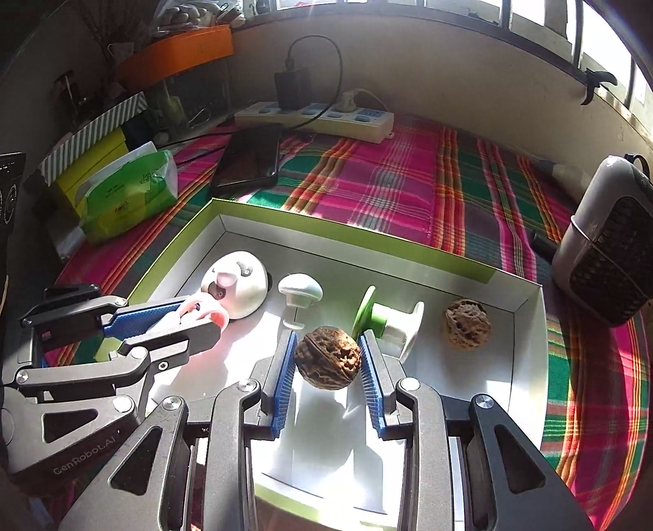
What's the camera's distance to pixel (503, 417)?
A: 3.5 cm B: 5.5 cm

B: 5.5 cm

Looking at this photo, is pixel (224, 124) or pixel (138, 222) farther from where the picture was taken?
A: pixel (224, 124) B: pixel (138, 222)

A: pixel (224, 124)

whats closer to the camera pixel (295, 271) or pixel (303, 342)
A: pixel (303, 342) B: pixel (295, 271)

A: pixel (303, 342)

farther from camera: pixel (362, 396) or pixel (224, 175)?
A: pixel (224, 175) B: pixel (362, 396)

A: pixel (224, 175)

